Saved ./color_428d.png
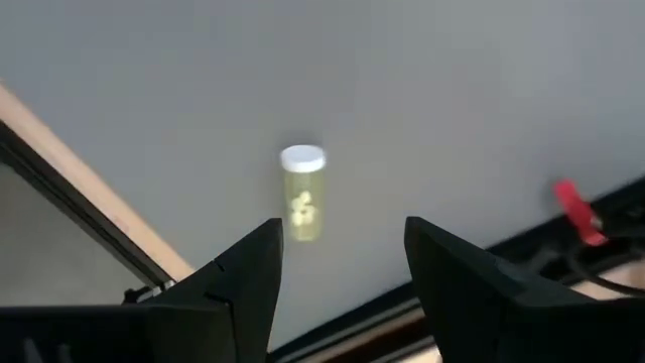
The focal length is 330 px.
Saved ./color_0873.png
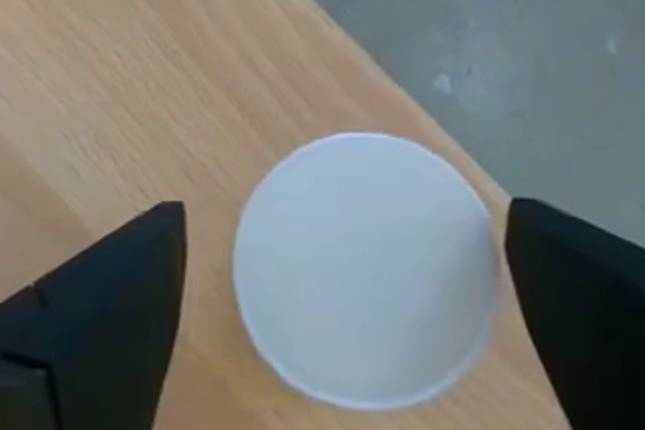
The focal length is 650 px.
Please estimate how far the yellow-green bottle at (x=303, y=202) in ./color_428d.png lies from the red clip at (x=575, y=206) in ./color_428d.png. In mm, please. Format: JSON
{"result_mm": 197}
